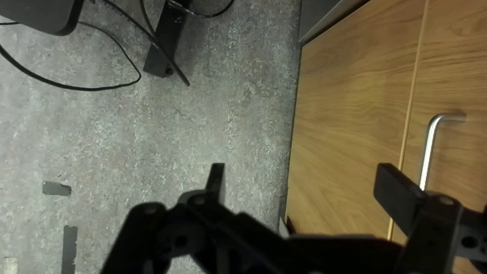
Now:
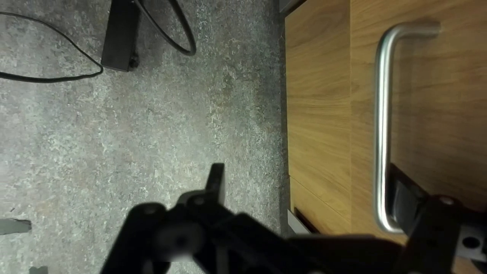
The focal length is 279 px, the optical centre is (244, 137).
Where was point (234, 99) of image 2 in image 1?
[250, 111]
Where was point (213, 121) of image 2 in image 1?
[229, 128]
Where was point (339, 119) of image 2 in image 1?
[322, 143]
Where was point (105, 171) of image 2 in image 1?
[133, 157]
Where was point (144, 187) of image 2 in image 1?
[163, 175]
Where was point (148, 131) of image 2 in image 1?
[173, 129]
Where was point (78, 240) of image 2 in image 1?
[104, 210]
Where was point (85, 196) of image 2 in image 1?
[115, 174]
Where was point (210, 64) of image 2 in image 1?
[233, 78]
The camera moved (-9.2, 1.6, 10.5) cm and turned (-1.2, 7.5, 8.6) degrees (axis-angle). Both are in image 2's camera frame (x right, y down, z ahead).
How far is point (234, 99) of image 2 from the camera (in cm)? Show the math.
Match in image 1: (250, 111)
Lens distortion: small
Without the rotation = (250, 111) rotated by (1.2, -7.5, -8.6) degrees = (209, 107)
Parallax in x = 209 - 234 = -25 px
Pixels from centre = 209 - 244 = -35 px
Depth = (focal length · move right - pixels from centre · move ahead) / parallax = (279 · (-9.2) - (-35) · 10.5) / (-25) = (-2566.8 - (-367.5)) / (-25) = -2199.3 / (-25) = 88.0 cm
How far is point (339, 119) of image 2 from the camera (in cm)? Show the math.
Match in image 1: (322, 143)
Lens distortion: small
Without the rotation = (322, 143) rotated by (1.2, -7.5, -8.6) degrees = (284, 128)
Parallax in x = 284 - 339 = -55 px
Pixels from centre = 284 - 244 = 40 px
Depth = (focal length · move right - pixels from centre · move ahead) / parallax = (279 · (-9.2) - 40 · 10.5) / (-55) = (-2566.8 - 420) / (-55) = -2986.8 / (-55) = 54.3 cm
